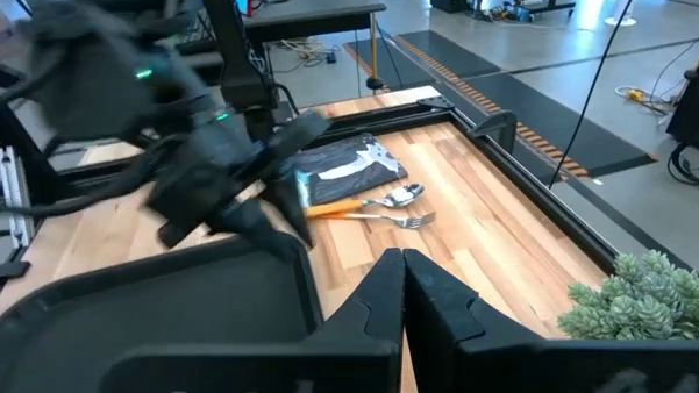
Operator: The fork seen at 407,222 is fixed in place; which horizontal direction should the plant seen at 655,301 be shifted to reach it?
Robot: left
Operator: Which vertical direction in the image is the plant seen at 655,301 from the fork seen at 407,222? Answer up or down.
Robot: down
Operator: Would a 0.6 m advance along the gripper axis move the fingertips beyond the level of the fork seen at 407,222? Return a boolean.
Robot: true
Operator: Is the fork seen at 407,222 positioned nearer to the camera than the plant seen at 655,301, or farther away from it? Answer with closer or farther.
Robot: farther
